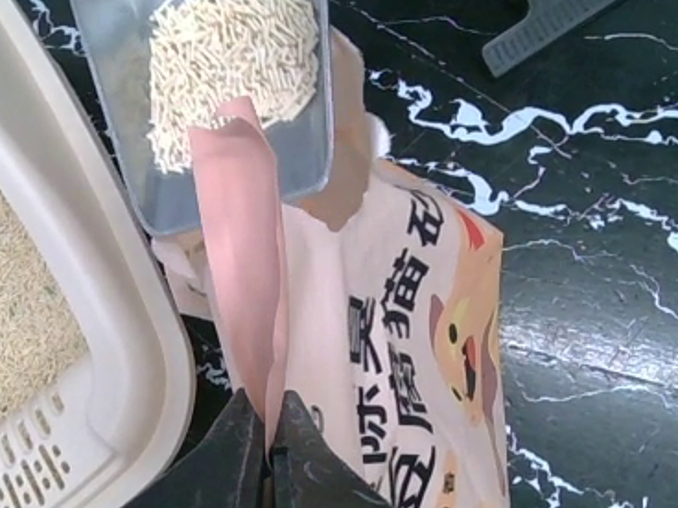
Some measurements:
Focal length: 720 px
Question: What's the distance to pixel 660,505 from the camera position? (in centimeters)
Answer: 36.4 cm

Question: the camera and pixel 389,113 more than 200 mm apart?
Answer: yes

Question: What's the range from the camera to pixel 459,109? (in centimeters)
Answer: 42.3 cm

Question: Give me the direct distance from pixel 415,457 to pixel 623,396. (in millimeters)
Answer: 208 mm

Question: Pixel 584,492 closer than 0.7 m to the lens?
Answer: yes

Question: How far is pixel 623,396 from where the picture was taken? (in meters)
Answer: 0.378 m

